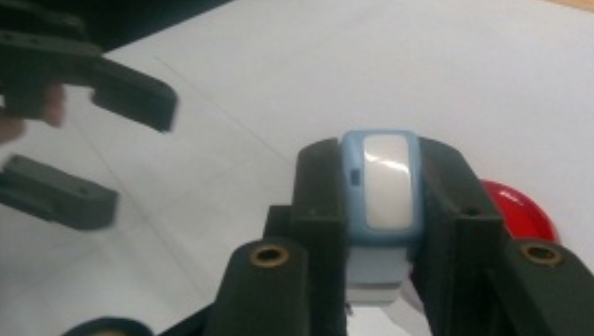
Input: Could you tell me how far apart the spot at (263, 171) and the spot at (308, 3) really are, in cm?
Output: 25cm or so.
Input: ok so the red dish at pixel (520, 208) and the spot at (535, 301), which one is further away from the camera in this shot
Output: My answer is the red dish at pixel (520, 208).
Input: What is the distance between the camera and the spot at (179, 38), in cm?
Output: Estimated at 48cm.
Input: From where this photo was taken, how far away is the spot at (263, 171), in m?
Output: Roughly 0.31m.
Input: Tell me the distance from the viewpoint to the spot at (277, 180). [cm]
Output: The camera is 31cm from the spot at (277, 180).
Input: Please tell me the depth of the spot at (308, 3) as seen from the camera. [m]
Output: 0.50m from the camera.
